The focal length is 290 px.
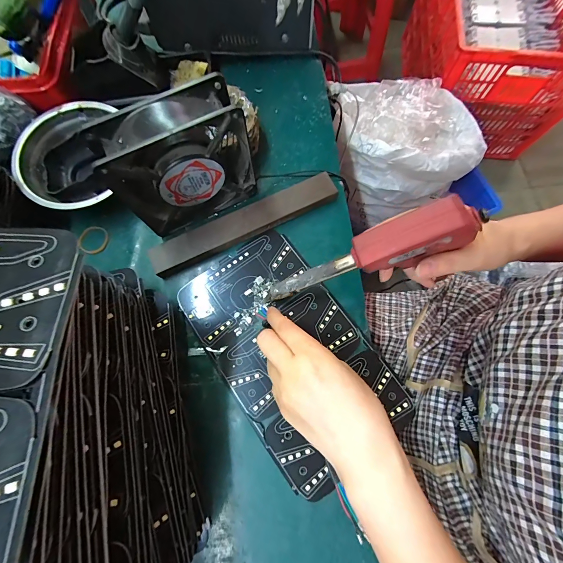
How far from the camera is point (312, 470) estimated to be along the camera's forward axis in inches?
10.10

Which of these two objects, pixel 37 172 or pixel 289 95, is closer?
pixel 37 172

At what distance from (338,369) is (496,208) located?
2.960 feet

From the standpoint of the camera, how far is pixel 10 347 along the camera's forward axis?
0.124 meters

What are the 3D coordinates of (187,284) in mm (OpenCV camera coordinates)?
(-99, 3, 304)

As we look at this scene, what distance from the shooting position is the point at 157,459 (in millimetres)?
220

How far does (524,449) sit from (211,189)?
12.27 inches

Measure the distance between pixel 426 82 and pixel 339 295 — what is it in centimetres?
81.2

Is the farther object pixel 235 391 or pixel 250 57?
pixel 250 57

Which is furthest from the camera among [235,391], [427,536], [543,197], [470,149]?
[543,197]

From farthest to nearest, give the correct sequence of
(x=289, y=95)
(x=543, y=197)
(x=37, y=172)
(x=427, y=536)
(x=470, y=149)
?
(x=543, y=197) > (x=470, y=149) > (x=289, y=95) > (x=37, y=172) > (x=427, y=536)

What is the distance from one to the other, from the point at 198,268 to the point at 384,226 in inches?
7.51

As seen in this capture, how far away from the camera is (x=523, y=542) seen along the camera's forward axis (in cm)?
17.4

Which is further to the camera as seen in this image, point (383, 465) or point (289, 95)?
point (289, 95)

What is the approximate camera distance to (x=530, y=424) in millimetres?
180

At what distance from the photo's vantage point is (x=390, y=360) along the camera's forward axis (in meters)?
0.375

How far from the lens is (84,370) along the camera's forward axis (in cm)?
16.7

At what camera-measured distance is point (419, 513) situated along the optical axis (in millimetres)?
184

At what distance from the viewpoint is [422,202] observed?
2.476 feet

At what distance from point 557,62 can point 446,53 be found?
0.965 feet

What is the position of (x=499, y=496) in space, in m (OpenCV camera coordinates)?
(0.146, 0.144, 0.193)

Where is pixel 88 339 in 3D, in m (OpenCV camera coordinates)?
(-0.117, 0.035, 0.175)

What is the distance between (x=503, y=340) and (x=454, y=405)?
12.0cm
